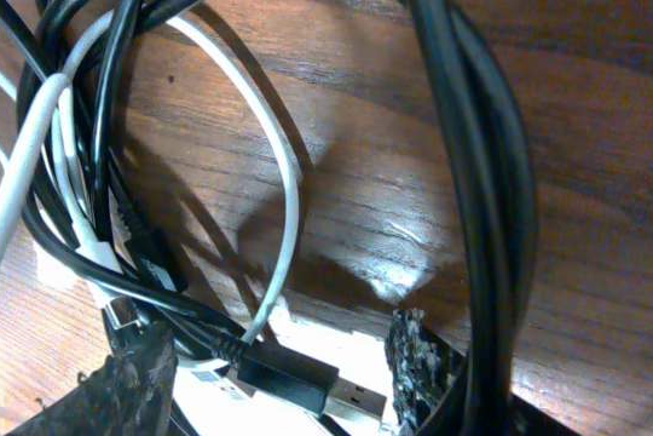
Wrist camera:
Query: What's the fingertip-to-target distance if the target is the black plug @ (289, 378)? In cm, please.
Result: 0.7 cm
